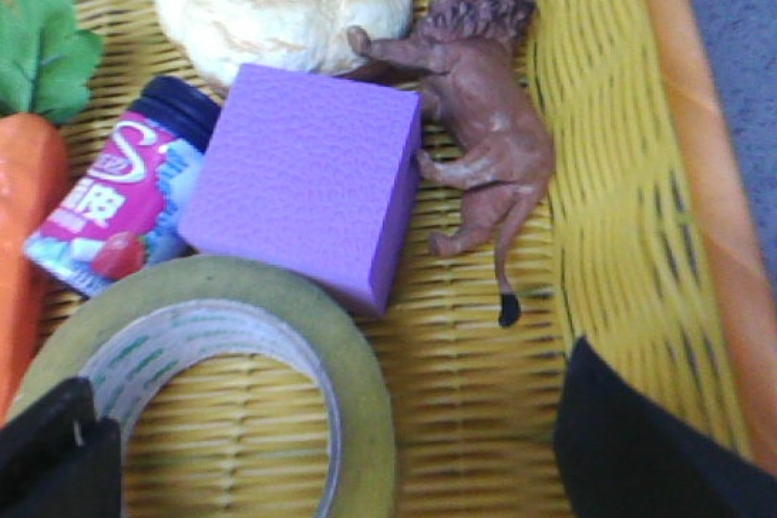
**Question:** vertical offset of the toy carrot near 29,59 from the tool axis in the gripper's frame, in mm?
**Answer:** The gripper's vertical error to the toy carrot near 29,59, expressed in its own frame, is 38 millimetres up.

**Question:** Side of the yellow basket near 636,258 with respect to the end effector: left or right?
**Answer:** The side of the gripper that the yellow basket near 636,258 is on is the right.

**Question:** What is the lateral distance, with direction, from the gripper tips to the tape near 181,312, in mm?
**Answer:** Centering the tool tip on the tape near 181,312 calls for a sideways translation of 45 millimetres left.

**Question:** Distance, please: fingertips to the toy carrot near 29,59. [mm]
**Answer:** The straight-line distance between the gripper tips and the toy carrot near 29,59 is 209 millimetres.

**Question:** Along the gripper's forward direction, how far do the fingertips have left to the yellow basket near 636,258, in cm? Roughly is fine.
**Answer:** The axial distance from the jaws to the yellow basket near 636,258 is 9 centimetres.

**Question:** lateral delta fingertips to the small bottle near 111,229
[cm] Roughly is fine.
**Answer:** The lateral offset of the small bottle near 111,229 from the gripper fingertips is 7 centimetres left.

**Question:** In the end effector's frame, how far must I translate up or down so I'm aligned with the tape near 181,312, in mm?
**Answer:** The up/down move of the end effector in its own frame that lines it up with the tape near 181,312 is 26 millimetres down.

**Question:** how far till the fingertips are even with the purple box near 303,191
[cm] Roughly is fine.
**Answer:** For the fingertips to be even with the purple box near 303,191, the arm must advance 10 centimetres.

